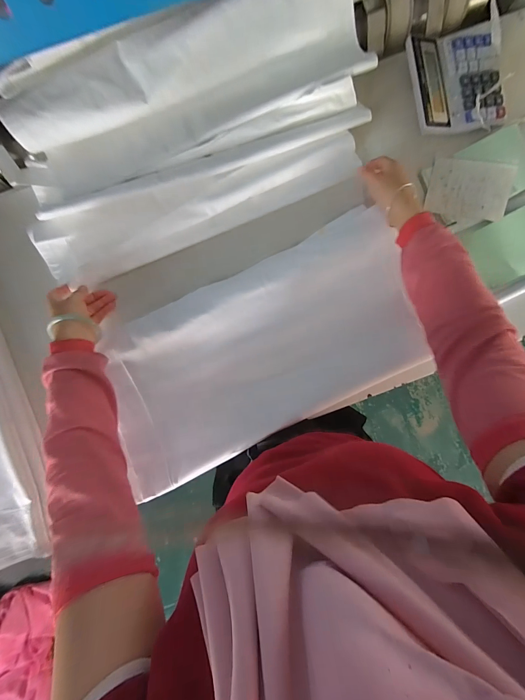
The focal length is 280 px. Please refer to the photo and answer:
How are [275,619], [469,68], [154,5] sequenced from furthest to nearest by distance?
[469,68], [154,5], [275,619]

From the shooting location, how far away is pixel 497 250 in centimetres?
50.2

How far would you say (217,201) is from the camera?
484mm

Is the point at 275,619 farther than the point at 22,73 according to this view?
No

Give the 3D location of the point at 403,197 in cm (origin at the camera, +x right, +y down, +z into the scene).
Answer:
(20.3, -21.9, 40.9)

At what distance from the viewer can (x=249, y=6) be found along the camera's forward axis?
41.3 centimetres

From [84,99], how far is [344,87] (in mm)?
392

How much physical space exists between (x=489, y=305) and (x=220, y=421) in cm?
39.7

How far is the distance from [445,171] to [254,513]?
604mm

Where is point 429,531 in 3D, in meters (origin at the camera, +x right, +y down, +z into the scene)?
(0.108, 0.117, 0.184)

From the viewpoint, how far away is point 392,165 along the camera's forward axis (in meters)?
0.433

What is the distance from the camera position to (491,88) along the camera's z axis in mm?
479

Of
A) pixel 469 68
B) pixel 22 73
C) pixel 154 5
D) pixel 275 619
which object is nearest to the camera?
pixel 275 619

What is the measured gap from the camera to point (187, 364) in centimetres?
46.6

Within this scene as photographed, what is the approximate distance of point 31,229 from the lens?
17.35 inches

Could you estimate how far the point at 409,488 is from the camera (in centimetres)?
22.9

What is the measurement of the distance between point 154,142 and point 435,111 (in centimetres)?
46.6

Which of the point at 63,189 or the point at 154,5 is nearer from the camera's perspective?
the point at 154,5

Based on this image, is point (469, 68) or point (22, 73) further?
point (469, 68)

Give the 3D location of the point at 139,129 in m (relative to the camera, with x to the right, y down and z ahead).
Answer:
(-0.190, -0.339, 0.439)

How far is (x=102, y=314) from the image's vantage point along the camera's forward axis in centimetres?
49.3

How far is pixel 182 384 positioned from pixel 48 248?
1.044 ft

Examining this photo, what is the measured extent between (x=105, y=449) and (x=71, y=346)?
15.2 cm
